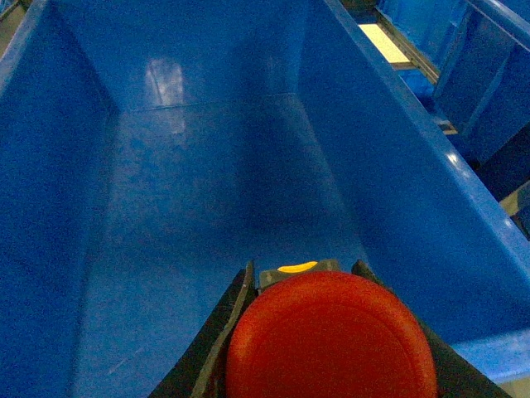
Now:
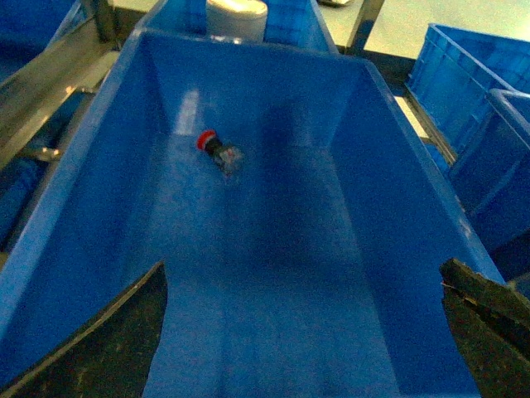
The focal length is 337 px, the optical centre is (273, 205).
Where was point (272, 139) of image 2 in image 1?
[232, 95]
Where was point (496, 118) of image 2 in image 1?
[475, 15]
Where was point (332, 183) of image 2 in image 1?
[304, 130]
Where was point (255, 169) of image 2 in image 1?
[217, 131]
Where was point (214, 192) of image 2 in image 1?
[175, 165]
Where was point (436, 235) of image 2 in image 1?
[414, 160]
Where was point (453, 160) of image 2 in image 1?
[437, 79]
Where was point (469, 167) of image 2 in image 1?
[455, 80]
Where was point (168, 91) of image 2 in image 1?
[100, 63]
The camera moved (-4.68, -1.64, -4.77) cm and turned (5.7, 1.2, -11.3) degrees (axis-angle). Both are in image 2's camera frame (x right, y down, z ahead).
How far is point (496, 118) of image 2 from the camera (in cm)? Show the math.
Match in image 1: (475, 15)
Lens distortion: small
Without the rotation = (475, 15) rotated by (-5.7, -1.2, 11.3) degrees = (485, 98)
Disparity in y = 98 − 118 = -20 px
Pixels from centre = 98 − 205 = -107 px
Depth = (focal length × move down − pixels from centre × move ahead) ÷ disparity = (337 × (-1.64) − (-107) × (-4.77)) ÷ (-20) = (-552.68 − 510.39) ÷ (-20) = -1063.07 ÷ (-20) = 53.2 cm
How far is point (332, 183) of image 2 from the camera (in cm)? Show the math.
Match in image 1: (304, 130)
Lens distortion: small
Without the rotation = (304, 130) rotated by (-5.7, -1.2, 11.3) degrees = (307, 171)
Disparity in x = 307 − 332 = -25 px
Pixels from centre = 307 − 273 = 34 px
Depth = (focal length × move right − pixels from centre × move ahead) ÷ disparity = (337 × (-4.68) − 34 × (-4.77)) ÷ (-25) = (-1577.16 − (-162.18)) ÷ (-25) = -1414.98 ÷ (-25) = 56.6 cm
